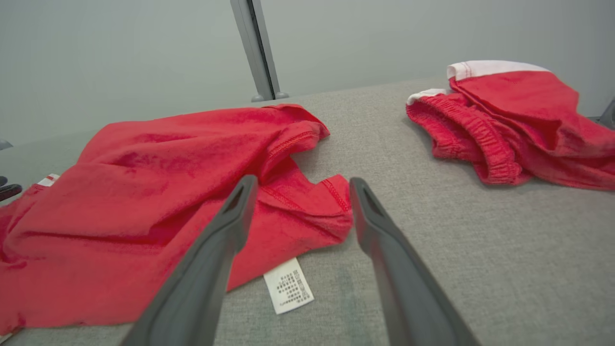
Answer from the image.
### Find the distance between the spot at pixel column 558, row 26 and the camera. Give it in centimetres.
52.0 centimetres

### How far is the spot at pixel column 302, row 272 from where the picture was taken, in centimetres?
16.1 centimetres

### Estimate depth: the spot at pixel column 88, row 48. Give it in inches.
22.9 inches

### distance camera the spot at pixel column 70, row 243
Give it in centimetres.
17.7 centimetres

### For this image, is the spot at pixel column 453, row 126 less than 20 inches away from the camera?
yep

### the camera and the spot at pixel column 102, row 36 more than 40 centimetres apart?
yep

